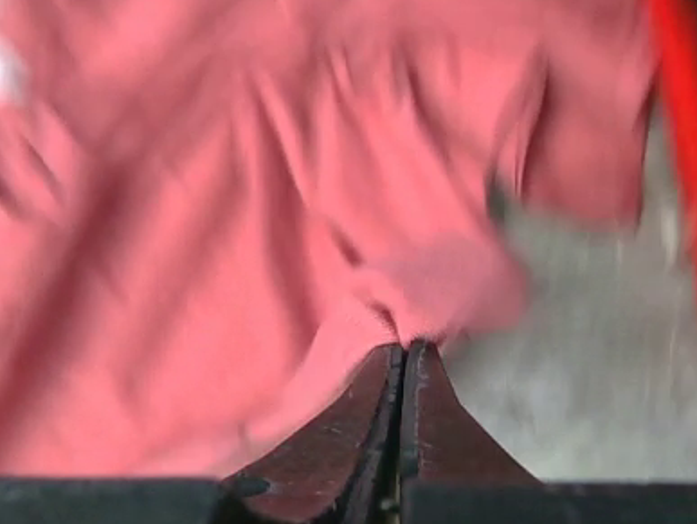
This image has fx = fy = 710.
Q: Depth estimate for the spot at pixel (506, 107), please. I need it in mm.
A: The camera is 345 mm from the spot at pixel (506, 107).
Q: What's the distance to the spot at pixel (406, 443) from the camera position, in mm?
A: Estimated at 91 mm.
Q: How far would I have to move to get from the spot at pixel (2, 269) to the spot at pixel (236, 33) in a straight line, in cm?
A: Best guess: 16.6 cm.
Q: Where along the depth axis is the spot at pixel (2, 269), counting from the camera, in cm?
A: Estimated at 36.3 cm.
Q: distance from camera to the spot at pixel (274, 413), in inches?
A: Depth: 13.6 in.
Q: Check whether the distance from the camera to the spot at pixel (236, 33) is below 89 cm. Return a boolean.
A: True
